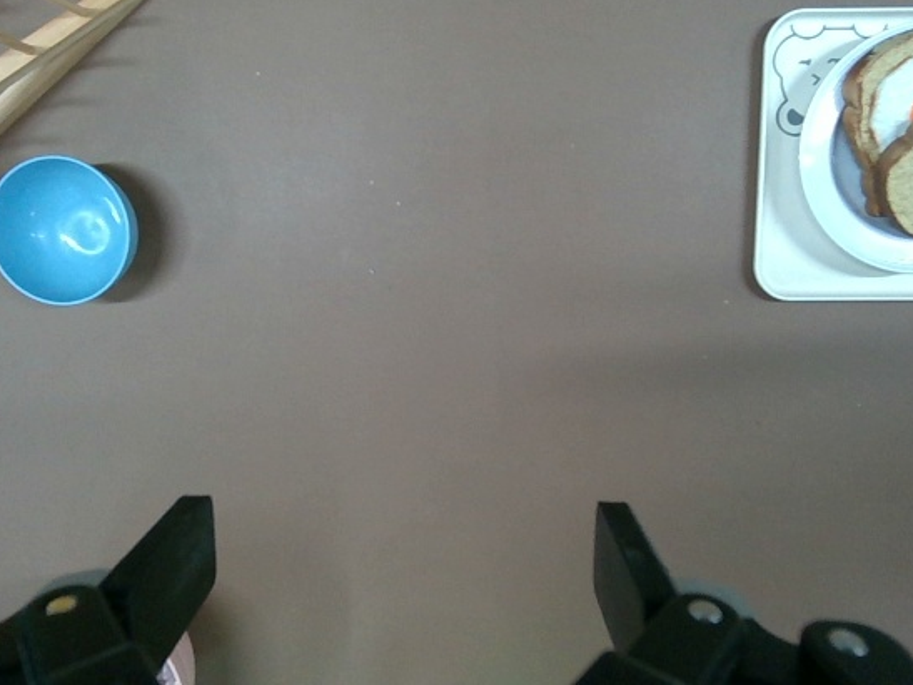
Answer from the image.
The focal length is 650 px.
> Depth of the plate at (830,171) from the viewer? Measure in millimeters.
602 mm.
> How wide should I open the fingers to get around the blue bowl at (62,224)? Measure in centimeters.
13.0 cm.
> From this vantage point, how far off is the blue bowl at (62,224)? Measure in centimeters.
61.6 cm.
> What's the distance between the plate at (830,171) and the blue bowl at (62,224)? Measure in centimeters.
73.0 cm.
